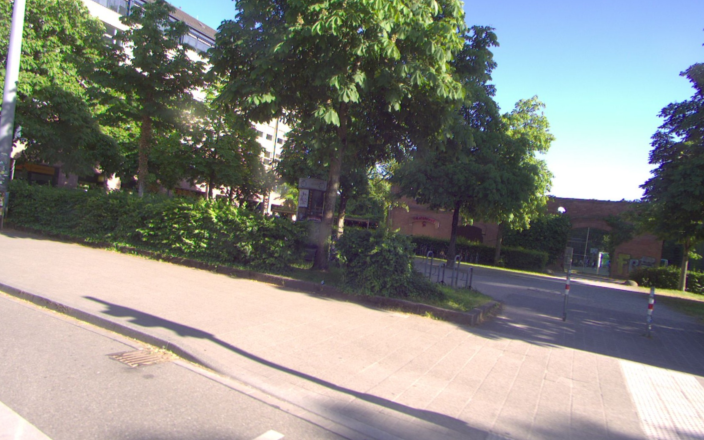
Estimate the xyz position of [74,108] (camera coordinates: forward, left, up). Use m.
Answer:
(17.66, 11.28, 4.35)

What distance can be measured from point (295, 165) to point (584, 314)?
54.1ft

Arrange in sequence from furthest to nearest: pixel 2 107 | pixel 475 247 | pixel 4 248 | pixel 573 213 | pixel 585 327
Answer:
pixel 573 213
pixel 475 247
pixel 2 107
pixel 4 248
pixel 585 327

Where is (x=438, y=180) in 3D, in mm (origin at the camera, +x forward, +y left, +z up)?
(18770, -3938, 1710)

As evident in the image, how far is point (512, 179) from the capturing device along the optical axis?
1809 centimetres

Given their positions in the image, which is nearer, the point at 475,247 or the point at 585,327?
the point at 585,327

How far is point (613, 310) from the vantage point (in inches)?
417

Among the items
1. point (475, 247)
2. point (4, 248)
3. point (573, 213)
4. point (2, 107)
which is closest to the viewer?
point (4, 248)

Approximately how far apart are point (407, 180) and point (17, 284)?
14.6 m

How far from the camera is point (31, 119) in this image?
1695cm

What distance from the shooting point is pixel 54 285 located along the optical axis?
697 centimetres

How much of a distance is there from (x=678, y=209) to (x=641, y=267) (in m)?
19.0

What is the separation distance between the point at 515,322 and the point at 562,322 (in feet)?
3.92

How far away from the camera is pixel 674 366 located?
5.90m

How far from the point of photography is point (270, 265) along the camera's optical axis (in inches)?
382

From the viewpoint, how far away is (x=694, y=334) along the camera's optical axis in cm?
823

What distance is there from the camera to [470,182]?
18.0m

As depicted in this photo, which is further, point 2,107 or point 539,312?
point 2,107

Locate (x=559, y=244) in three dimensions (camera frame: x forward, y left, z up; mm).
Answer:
(35408, -18087, -2051)

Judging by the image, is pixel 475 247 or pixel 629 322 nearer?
pixel 629 322

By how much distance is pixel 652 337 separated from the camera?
758 centimetres

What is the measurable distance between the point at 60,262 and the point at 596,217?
36870 millimetres

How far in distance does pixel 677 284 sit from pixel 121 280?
98.9ft
